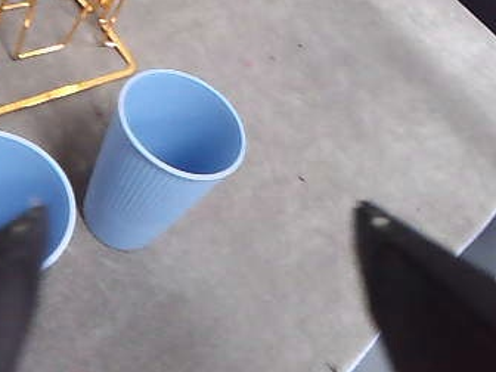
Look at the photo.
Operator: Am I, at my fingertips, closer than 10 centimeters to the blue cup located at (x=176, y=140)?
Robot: No
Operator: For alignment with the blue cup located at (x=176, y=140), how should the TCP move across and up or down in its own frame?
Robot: 1.7 centimeters to the left / 11.7 centimeters down
